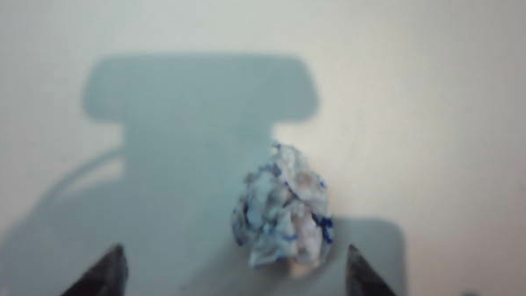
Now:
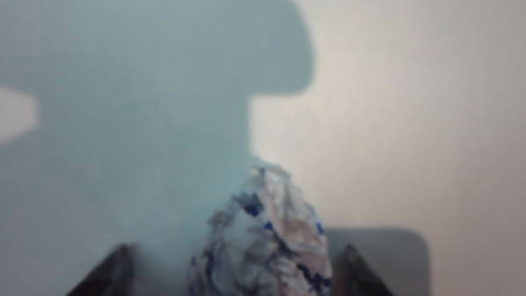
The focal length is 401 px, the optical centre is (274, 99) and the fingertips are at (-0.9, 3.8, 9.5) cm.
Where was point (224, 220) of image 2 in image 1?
[254, 179]
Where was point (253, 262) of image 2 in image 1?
[274, 204]
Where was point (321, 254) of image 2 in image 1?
[323, 201]
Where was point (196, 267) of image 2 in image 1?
[237, 212]
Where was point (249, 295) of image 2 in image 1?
[272, 224]
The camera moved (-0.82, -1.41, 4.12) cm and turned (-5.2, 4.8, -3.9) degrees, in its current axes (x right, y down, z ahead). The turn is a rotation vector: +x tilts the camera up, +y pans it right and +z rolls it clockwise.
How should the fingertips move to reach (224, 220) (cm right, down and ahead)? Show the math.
Same point in image 1: (254, 179)
Lens distortion: small
With the camera's turn undone = (254, 179) rotated by (5.2, -4.8, 3.9) degrees = (216, 140)
Shift in y = 140 - 220 = -80 px
Pixels from centre = 140 - 99 = 41 px
Depth = (focal length × move down - pixels from centre × move ahead) / shift = (401 × (-1.41) - 41 × 4.12) / (-80) = (-565.41 - 168.92) / (-80) = -734.33 / (-80) = 9.2 cm
Right of the camera = (x - centre x) × depth / focal length = (224 - 274) × 9.2 / 401 = -1.1 cm
Down from the camera = (y - centre y) × depth / focal length = (220 - 99) × 9.2 / 401 = 2.8 cm
From the fingertips = (right, down, depth) - fingertips = (-1.1, 2.8, 9.2) - (-0.9, 3.8, 9.5) = (-0.2, -1.0, -0.3) cm
Between the fingers? maybe
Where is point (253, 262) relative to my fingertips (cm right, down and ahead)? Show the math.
Same point in image 1: (274, 204)
Lens distortion: small
With the camera's turn undone = (274, 204) rotated by (5.2, -4.8, 3.9) degrees = (235, 165)
Shift in y = 165 - 262 = -97 px
Pixels from centre = 165 - 99 = 66 px
Depth = (focal length × move down - pixels from centre × move ahead) / shift = (401 × (-1.41) - 66 × 4.12) / (-97) = (-565.41 - 271.92) / (-97) = -837.33 / (-97) = 8.6 cm
Right of the camera = (x - centre x) × depth / focal length = (253 - 274) × 8.6 / 401 = -0.5 cm
Down from the camera = (y - centre y) × depth / focal length = (262 - 99) × 8.6 / 401 = 3.5 cm
From the fingertips = (right, down, depth) - fingertips = (-0.5, 3.5, 8.6) - (-0.9, 3.8, 9.5) = (0.4, -0.3, -0.9) cm
Between the fingers? yes
